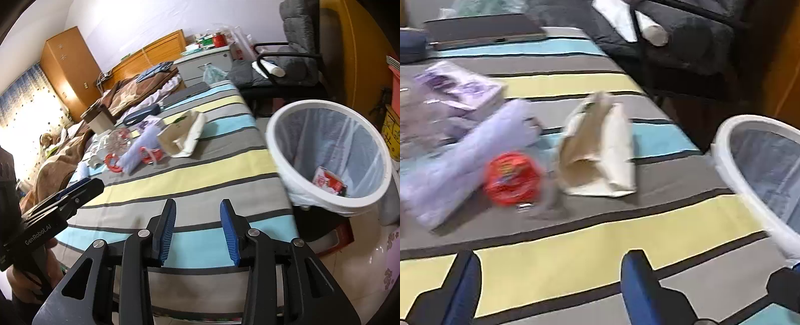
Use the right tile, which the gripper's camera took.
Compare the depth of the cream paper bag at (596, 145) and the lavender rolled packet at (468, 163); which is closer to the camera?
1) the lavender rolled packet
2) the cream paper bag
1) the lavender rolled packet

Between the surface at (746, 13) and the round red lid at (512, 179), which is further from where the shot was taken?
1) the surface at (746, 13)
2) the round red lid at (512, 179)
1) the surface at (746, 13)

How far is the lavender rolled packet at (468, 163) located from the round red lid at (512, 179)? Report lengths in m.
0.031 m

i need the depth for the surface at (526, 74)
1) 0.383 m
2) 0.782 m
1) 0.383 m

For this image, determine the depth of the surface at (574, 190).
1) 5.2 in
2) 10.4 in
2) 10.4 in

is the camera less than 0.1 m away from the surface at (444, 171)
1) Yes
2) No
2) No

